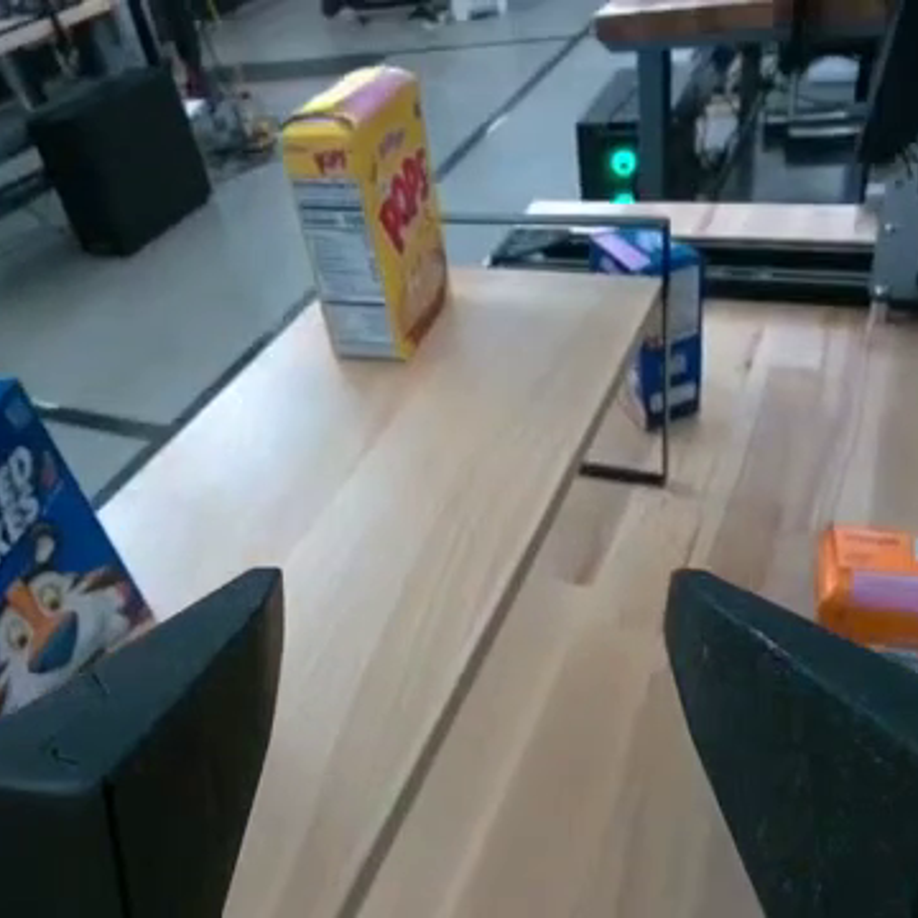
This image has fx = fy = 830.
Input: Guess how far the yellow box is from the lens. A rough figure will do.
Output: 0.37 meters.
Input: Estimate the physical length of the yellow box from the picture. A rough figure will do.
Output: 0.13 meters.
